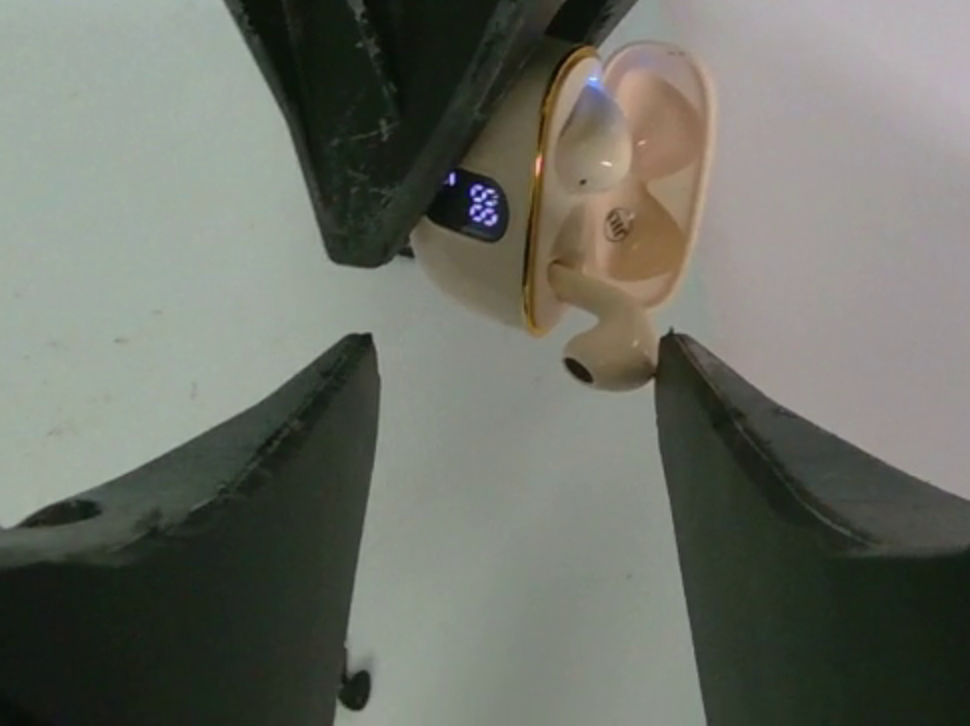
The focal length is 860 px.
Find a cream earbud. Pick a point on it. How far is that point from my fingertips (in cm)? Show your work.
Where the fingertips would meet: at (516, 349), depth ≈ 14.9 cm
Cream earbud: at (615, 347), depth ≈ 14.7 cm
Forward = object depth − fingertip depth = 14.7 − 14.9 = -0.2 cm
Right of the fingertips ≈ 1.7 cm
Down from the fingertips ≈ -0.1 cm
Total distance = √(forward² + right² + down²) = √((-0.2)² + 1.7² + (-0.1)²) = 1.7 cm
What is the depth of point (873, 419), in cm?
67.6
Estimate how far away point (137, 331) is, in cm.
33.4
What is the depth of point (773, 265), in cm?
69.3
